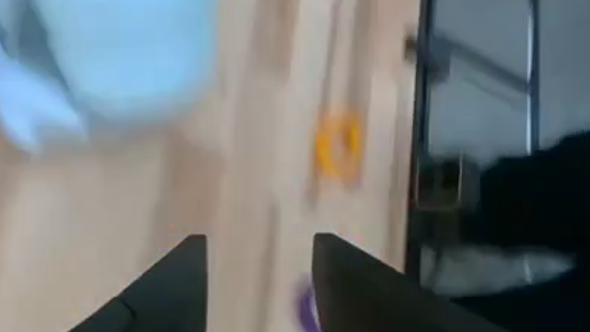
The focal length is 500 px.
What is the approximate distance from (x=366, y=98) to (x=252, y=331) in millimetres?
231

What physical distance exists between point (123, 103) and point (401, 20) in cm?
34.8

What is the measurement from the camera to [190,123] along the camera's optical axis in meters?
0.357

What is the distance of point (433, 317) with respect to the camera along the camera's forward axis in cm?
7.1

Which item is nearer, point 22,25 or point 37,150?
point 22,25

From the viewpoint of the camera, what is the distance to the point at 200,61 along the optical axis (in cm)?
27.3

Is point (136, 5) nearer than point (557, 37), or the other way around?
point (136, 5)

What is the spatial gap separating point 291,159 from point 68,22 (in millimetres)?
227

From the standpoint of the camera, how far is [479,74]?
6.726ft

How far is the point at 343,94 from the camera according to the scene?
451 millimetres

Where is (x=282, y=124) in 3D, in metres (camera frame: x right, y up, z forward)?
(-0.012, 0.034, 0.406)

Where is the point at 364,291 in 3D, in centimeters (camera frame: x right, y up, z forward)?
(1.0, -1.9, 8.0)

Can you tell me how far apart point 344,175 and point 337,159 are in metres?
0.015

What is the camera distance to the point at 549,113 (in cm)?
229.0

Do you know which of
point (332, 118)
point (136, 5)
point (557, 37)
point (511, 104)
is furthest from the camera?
point (557, 37)

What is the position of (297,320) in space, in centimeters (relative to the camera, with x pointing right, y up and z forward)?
(0.0, -11.8, 38.5)

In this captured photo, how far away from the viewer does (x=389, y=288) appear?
0.080 meters

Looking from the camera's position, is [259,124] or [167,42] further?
[259,124]

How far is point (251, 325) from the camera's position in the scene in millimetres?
360

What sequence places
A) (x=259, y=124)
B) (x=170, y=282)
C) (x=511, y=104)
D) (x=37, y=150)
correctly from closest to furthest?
(x=170, y=282), (x=37, y=150), (x=259, y=124), (x=511, y=104)

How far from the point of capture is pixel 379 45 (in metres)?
0.489

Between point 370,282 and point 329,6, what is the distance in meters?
0.412

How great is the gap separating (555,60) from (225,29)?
2380 millimetres
